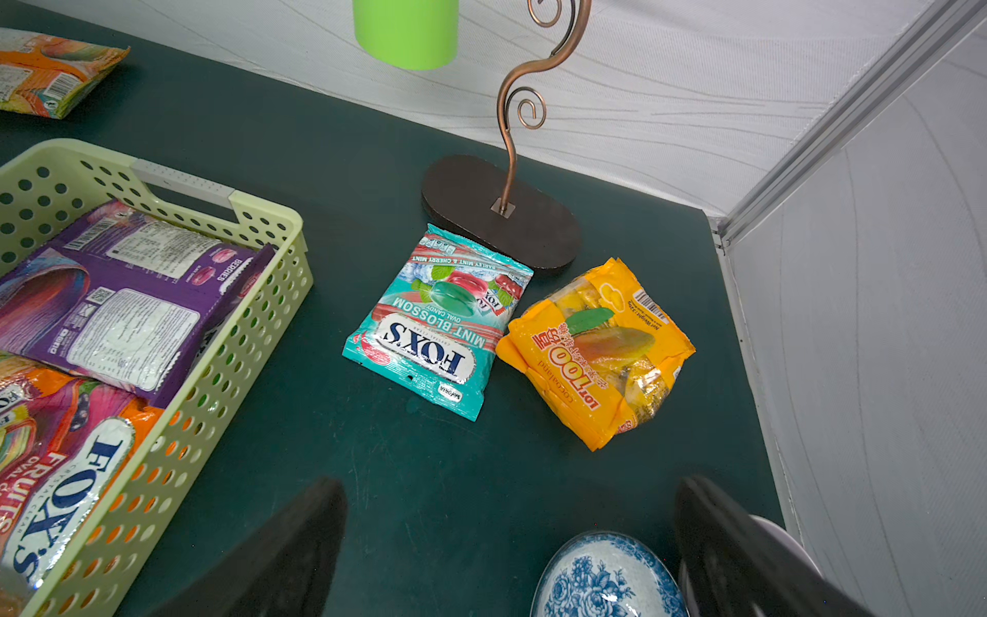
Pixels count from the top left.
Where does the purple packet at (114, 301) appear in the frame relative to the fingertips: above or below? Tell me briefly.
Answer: In the frame, the purple packet at (114, 301) is above the fingertips.
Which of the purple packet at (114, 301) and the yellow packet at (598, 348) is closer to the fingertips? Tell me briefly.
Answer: The yellow packet sits closer.
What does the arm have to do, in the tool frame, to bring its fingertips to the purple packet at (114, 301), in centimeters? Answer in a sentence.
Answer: Shift 30 cm to the left, 3 cm down and 17 cm forward.
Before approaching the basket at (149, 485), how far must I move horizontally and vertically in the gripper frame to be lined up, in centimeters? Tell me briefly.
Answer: Go 22 cm to the left and 10 cm down.
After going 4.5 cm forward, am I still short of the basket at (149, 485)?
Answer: yes
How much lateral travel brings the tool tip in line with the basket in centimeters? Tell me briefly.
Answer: Just about 22 cm to the left.
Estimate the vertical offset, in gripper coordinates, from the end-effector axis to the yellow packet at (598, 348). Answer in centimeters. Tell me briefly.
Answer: Go 11 cm down.
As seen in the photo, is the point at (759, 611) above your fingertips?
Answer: No.
